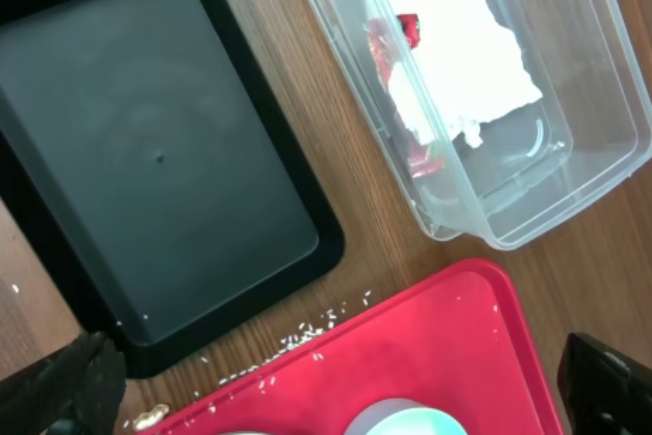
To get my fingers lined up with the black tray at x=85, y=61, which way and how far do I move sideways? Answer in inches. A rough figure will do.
Left: 7 in.

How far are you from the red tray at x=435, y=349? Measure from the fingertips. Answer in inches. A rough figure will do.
14 in.

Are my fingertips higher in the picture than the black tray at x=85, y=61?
No.

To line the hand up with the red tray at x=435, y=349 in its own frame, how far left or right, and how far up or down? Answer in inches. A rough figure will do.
Right: 3 in, down: 9 in.

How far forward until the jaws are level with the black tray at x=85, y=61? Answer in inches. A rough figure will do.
10 in.

